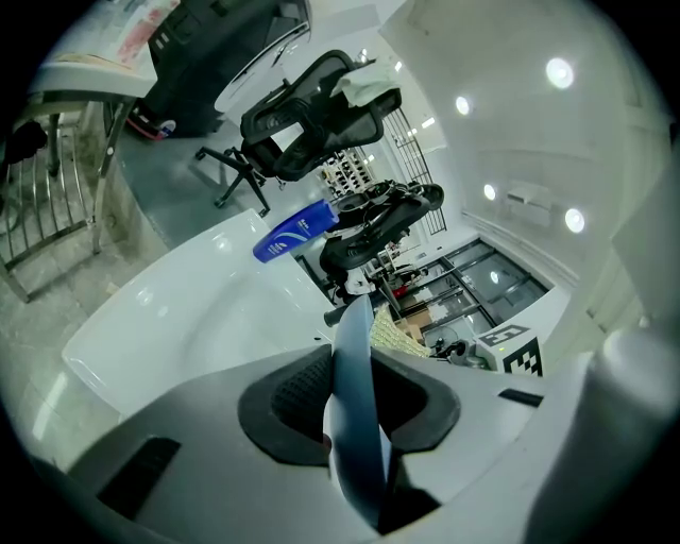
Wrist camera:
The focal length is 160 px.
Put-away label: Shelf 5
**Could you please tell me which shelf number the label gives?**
Shelf 5

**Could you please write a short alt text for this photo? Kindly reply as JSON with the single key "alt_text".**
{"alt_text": "Fisheye view from a gripper in a bright indoor room with office chairs and ceiling lights"}

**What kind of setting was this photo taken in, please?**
An indoor workspace

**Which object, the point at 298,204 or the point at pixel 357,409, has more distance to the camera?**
Of the point at 298,204 and the point at pixel 357,409, the camera is farther from the point at 298,204.

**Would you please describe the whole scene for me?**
This is a wide fisheye view of a bright indoor room, tilted to one side, with a gripper holding a smooth bluish-grey object in the foreground. A blue container lies by a glossy white surface, and black office chairs stand beyond it. Round lights shine from the white ceiling, and shelving and dark-framed glass panels are visible in the background.

